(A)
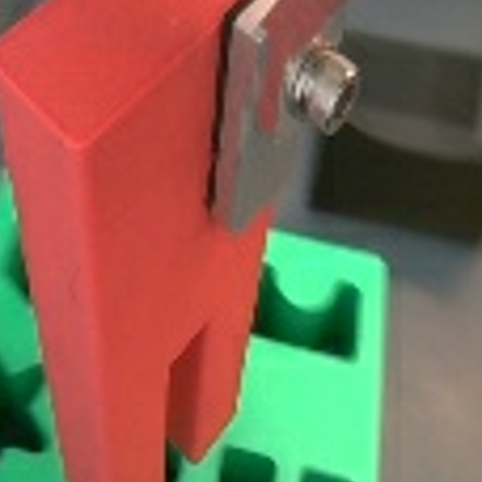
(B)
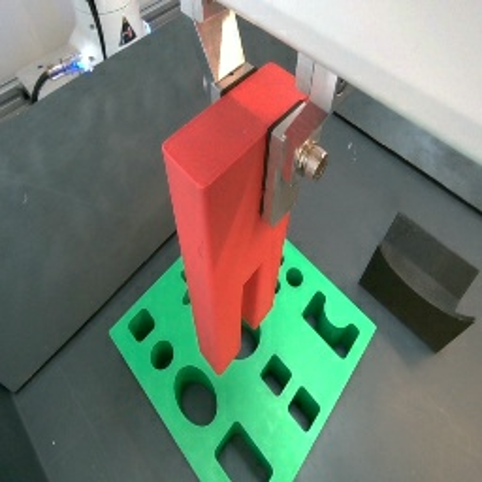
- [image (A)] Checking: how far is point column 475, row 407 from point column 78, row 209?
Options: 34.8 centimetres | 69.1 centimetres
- 34.8 centimetres
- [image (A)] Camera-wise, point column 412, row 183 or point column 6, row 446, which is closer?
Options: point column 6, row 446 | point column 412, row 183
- point column 6, row 446
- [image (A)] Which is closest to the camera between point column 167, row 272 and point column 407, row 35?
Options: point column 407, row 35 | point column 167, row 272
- point column 167, row 272
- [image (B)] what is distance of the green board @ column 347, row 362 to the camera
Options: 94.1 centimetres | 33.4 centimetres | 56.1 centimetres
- 33.4 centimetres
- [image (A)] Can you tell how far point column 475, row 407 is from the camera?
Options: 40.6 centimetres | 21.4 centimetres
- 40.6 centimetres
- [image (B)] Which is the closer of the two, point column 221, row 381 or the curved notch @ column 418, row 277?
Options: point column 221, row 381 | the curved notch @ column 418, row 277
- point column 221, row 381
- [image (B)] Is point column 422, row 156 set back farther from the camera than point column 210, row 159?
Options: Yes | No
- Yes
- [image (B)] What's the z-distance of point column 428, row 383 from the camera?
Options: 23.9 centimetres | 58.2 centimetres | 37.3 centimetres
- 37.3 centimetres
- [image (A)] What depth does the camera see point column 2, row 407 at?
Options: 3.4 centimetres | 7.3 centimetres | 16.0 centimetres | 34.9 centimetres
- 34.9 centimetres
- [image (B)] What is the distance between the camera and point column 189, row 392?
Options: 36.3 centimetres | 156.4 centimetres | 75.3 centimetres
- 36.3 centimetres
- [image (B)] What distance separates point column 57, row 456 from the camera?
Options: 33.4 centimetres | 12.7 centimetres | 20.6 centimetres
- 33.4 centimetres
